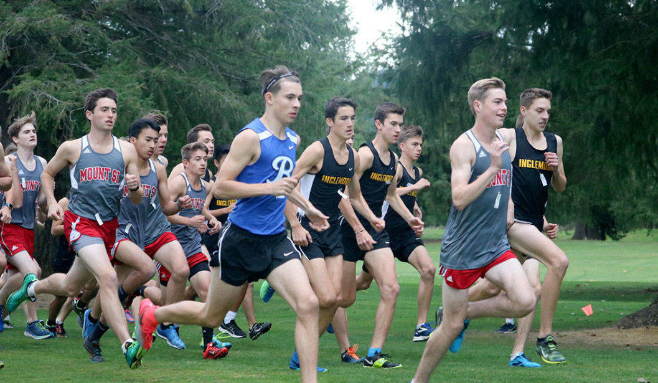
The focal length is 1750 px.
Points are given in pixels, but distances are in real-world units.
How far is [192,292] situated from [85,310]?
137 centimetres

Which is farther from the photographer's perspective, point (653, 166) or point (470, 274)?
point (653, 166)

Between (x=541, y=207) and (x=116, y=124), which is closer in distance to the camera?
(x=541, y=207)

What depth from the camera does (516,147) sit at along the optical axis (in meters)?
17.3

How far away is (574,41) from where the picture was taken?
22568 millimetres

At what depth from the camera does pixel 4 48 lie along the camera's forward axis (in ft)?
103

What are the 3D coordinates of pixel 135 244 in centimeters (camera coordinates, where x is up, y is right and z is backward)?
(-55, -201, -1813)

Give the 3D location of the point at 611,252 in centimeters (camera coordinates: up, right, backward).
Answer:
(-274, 1266, -7831)

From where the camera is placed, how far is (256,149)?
12480 millimetres

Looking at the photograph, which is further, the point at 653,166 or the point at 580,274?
the point at 580,274

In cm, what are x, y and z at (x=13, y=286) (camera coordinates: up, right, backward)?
(-116, -384, -2128)

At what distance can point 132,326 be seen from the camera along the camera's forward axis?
2471cm

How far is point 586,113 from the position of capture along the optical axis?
24392 mm

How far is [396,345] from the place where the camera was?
66.2ft

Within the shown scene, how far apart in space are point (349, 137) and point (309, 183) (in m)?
0.59

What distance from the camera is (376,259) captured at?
17481mm

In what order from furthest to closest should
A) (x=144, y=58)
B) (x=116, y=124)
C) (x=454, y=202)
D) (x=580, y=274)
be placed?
(x=580, y=274) → (x=144, y=58) → (x=116, y=124) → (x=454, y=202)

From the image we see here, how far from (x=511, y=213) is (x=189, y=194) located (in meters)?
5.98

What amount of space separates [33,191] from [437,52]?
8.86m

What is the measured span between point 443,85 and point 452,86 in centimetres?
23

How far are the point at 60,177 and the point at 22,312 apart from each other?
8.64 metres

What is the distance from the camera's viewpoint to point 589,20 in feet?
70.8

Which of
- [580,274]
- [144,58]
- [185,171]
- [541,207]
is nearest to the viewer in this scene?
[541,207]
